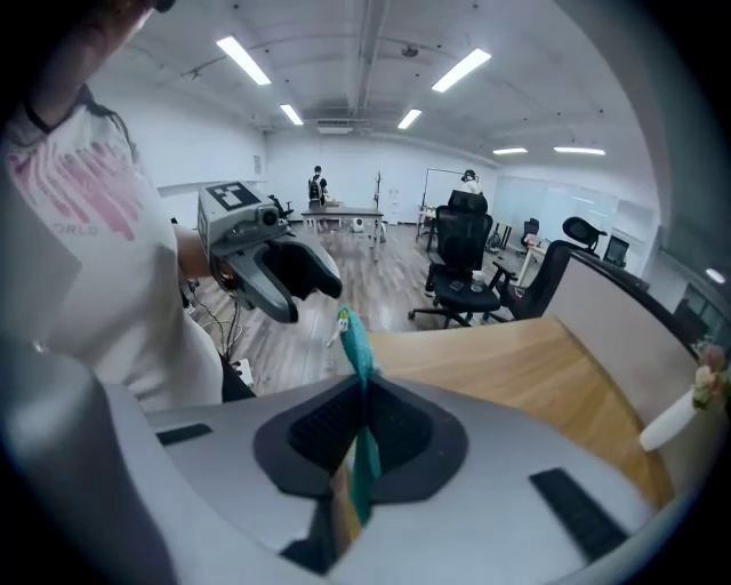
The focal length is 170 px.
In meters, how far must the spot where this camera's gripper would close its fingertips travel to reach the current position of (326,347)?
1.26

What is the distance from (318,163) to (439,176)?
3490 millimetres

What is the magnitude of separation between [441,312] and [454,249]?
0.56 m

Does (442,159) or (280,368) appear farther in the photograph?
(442,159)

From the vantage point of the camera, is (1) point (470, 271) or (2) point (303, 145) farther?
(2) point (303, 145)

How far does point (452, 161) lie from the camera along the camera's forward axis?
14.120 ft

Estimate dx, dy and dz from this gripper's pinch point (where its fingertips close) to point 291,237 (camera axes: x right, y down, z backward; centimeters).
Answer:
(-7.8, -11.2, -7.9)

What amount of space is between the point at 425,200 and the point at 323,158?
328.0 centimetres

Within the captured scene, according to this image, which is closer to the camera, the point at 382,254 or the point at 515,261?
the point at 382,254

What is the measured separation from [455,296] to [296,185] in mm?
5555

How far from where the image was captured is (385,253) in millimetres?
3121

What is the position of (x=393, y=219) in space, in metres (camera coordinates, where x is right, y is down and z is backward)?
(0.925, -2.216, -5.338)

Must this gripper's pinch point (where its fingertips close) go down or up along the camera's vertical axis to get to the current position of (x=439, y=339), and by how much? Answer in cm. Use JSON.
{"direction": "down", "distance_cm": 7.5}

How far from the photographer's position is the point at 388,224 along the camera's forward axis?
5.40 meters

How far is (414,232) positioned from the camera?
15.538ft

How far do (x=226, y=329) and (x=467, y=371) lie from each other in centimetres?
180.9

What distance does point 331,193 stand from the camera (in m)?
4.88

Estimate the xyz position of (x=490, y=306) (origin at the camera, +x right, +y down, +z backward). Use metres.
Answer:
(0.905, 0.138, -1.072)

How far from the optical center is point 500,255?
3.59 m

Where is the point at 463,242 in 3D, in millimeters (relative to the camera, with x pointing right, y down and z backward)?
(838, -385, -1326)

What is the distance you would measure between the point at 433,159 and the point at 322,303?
5487 millimetres

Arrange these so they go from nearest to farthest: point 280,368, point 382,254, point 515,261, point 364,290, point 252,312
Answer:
1. point 280,368
2. point 252,312
3. point 364,290
4. point 382,254
5. point 515,261

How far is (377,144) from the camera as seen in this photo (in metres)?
4.19

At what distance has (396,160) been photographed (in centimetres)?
442.0

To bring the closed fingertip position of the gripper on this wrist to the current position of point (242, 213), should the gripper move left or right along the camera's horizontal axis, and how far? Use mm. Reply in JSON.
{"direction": "left", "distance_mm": 122}

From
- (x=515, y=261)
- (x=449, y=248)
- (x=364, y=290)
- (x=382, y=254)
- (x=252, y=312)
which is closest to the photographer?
(x=449, y=248)

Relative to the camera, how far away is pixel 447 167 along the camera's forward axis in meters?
4.41
